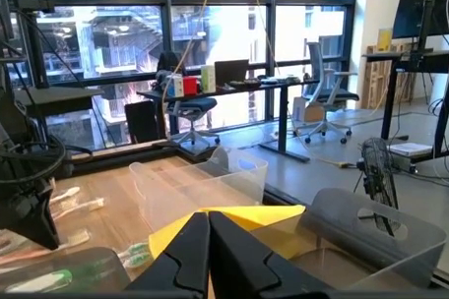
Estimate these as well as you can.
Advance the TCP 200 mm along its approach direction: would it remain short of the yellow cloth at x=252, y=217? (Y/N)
Y
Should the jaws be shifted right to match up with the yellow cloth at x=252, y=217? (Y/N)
Y
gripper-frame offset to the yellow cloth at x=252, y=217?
right: 84 mm, down: 154 mm and forward: 277 mm
